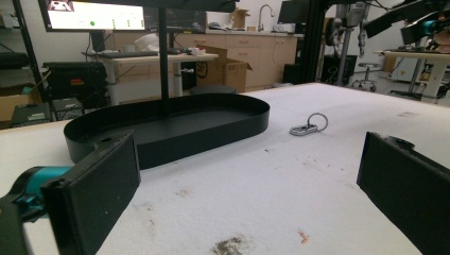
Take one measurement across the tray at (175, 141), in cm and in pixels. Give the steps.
True size ≈ 25.5 cm
Opposite edges: (68, 146), (267, 118)
Apparent size = sqrt((267 - 68)^2 + (146 - 118)^2) = 201 px
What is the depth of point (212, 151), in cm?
29.3
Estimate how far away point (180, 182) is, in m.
0.23
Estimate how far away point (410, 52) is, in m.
1.72
